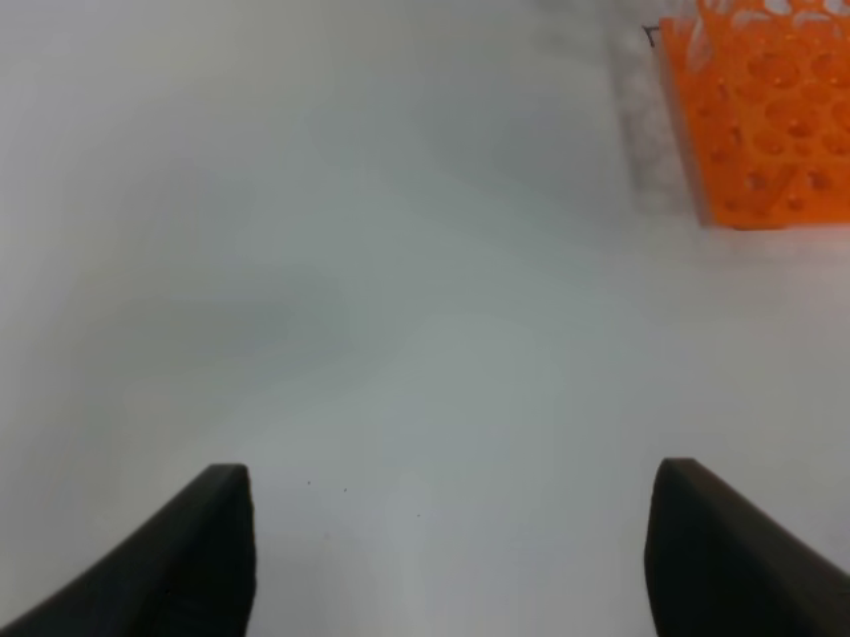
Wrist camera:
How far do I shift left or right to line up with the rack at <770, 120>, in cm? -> 17.5 centimetres to the right
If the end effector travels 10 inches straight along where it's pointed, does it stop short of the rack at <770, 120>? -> yes
